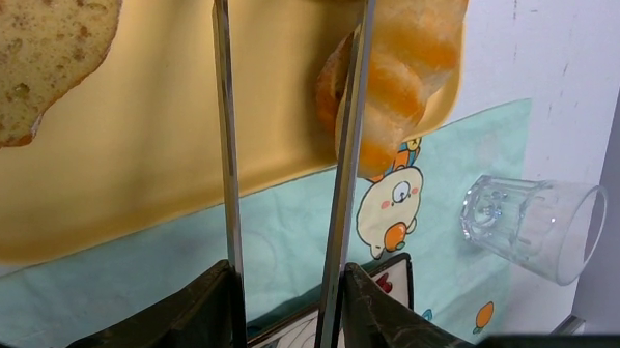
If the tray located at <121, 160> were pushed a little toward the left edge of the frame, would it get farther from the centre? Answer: yes
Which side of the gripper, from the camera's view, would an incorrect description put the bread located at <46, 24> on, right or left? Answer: right
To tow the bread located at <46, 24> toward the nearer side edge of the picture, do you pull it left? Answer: yes
